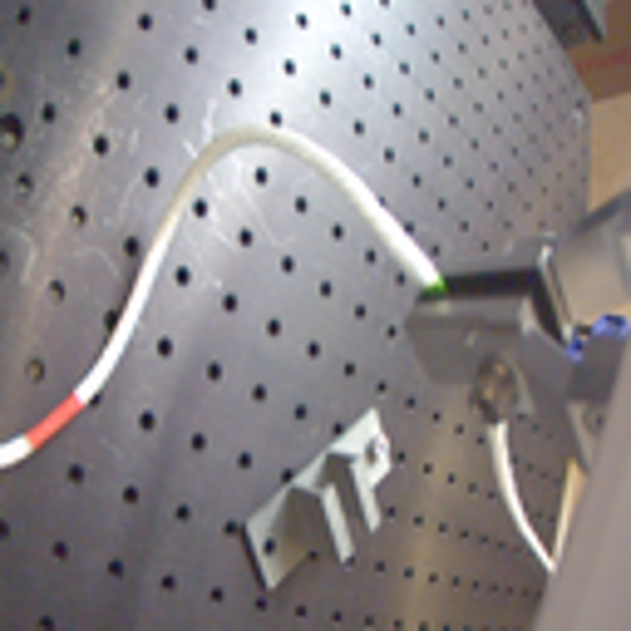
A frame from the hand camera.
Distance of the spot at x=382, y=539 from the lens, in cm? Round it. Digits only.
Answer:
29
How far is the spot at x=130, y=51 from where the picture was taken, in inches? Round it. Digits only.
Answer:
8
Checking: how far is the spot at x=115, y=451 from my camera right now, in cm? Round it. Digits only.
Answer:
20
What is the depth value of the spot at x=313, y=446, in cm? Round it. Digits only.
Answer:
26
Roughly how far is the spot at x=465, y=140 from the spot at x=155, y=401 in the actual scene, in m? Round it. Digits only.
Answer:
0.25
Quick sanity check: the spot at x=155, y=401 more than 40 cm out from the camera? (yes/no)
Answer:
No
